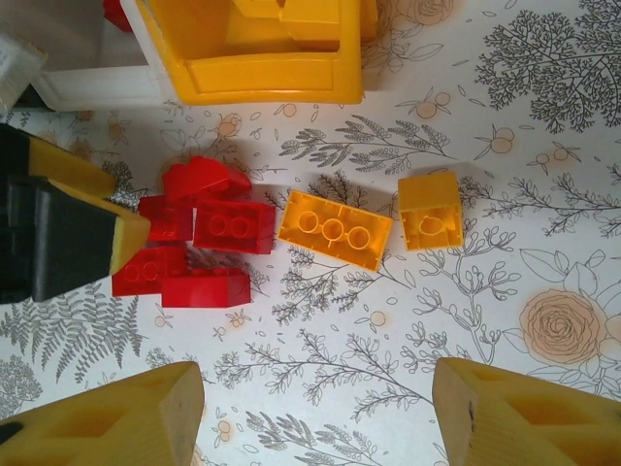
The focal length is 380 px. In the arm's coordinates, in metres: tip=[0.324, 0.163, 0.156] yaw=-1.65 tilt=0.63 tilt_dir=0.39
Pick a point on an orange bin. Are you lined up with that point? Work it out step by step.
Orange bin: at (263, 82)
Where the gripper would land if lowered vertically: (391, 317)
Offset right in the image ≈ -0.063 m
Offset up in the image ≈ 0.140 m
Image right, in the arm's axes = (cos(yaw), sin(yaw)) = (cos(-1.65), sin(-1.65)) = (-0.079, -0.997)
Image up, in the arm's axes = (-sin(yaw), cos(yaw)) = (0.997, -0.079)
Move = offset right × image right + offset up × image up = -0.063 × (-0.079, -0.997) + 0.140 × (0.997, -0.079) = (0.145, 0.052) m
Goal = tip + move = (0.324, 0.163) + (0.145, 0.052) = (0.469, 0.215) m
Distance to move = √(0.145² + 0.052²) = 0.154 m
Lined up (within 0.02 m)? 0.154 ≥ 0.02, so no
